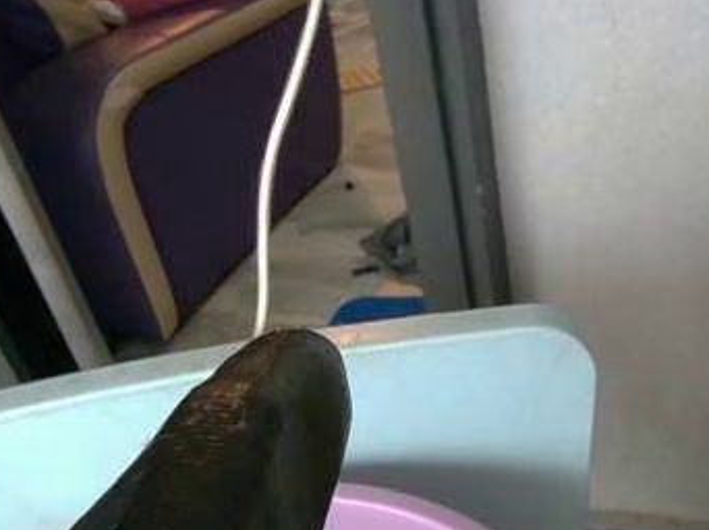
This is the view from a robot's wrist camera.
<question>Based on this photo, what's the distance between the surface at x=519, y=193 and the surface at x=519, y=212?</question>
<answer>1.9cm.</answer>
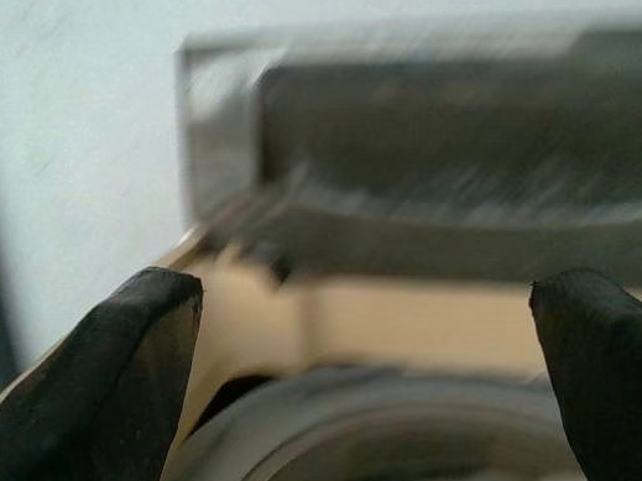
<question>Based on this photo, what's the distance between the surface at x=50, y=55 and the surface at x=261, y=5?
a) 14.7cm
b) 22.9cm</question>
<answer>b</answer>
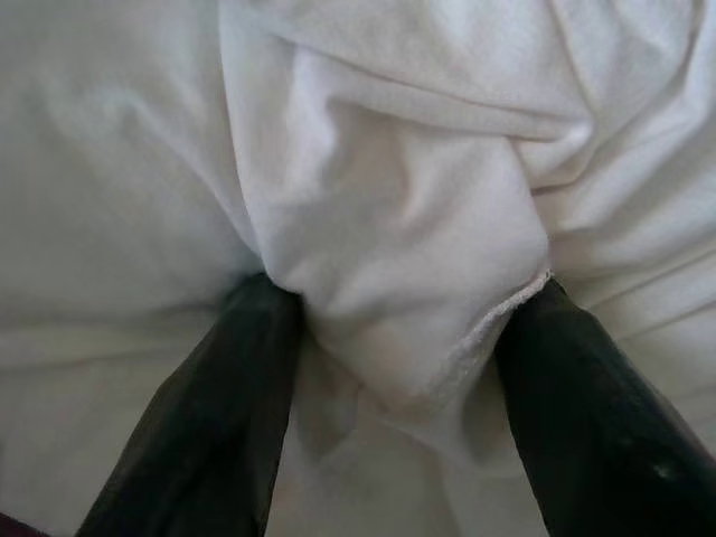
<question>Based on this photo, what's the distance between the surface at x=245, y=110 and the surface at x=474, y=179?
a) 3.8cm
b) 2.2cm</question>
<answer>a</answer>
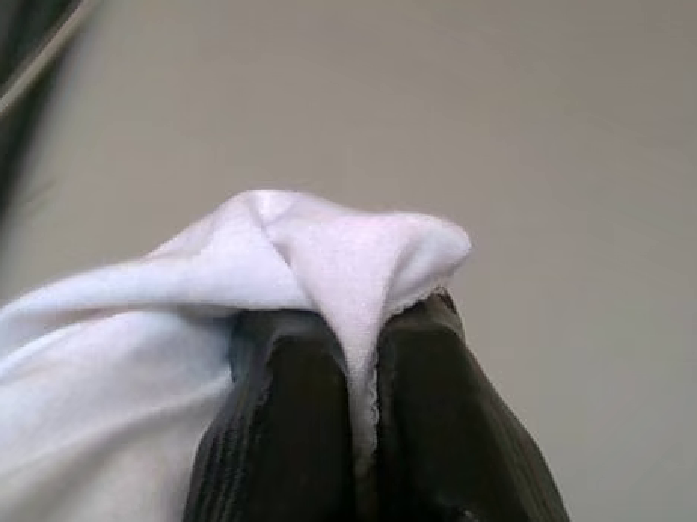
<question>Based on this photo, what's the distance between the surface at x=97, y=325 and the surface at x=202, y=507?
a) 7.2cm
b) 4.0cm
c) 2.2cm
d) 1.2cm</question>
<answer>b</answer>
